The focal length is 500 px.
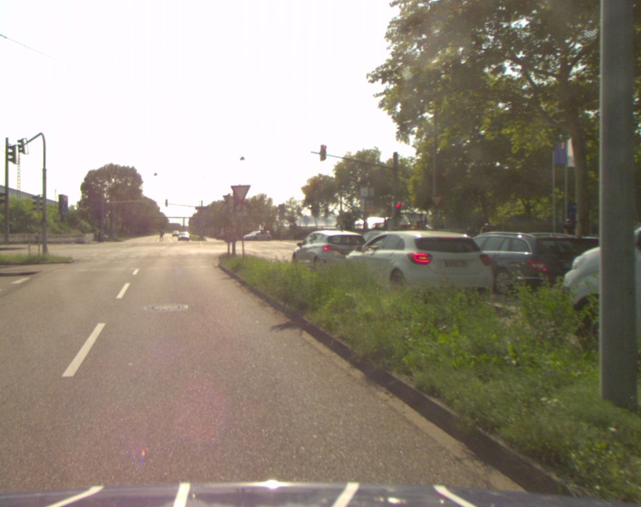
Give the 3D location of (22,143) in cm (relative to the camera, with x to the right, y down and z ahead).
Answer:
(-1607, -594, 2349)

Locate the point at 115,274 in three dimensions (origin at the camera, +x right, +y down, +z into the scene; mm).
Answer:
(-7247, 784, 16333)

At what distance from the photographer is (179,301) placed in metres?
11.0

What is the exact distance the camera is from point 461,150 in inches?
2031

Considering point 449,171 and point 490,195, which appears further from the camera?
point 490,195

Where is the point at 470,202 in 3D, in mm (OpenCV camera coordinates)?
(13105, -4908, 52752)

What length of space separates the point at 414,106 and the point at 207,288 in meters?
14.5

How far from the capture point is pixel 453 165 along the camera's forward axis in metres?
53.7

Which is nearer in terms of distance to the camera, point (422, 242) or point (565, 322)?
point (565, 322)

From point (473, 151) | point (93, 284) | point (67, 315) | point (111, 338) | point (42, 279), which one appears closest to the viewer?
point (111, 338)

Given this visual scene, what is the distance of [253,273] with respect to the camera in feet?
48.1

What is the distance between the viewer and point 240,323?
863cm

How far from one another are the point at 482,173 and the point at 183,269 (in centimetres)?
3727

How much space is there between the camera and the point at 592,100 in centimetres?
1978

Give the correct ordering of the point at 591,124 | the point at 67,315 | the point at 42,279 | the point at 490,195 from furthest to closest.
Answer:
1. the point at 490,195
2. the point at 591,124
3. the point at 42,279
4. the point at 67,315

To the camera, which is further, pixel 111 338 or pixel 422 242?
pixel 422 242

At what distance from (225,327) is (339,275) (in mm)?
2584

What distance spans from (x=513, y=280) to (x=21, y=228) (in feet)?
178

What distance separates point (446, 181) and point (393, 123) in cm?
3154

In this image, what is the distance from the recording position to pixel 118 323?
27.0 ft

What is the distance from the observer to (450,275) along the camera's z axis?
1035 cm

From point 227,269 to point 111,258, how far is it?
1118cm

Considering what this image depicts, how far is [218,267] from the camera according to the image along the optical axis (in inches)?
807
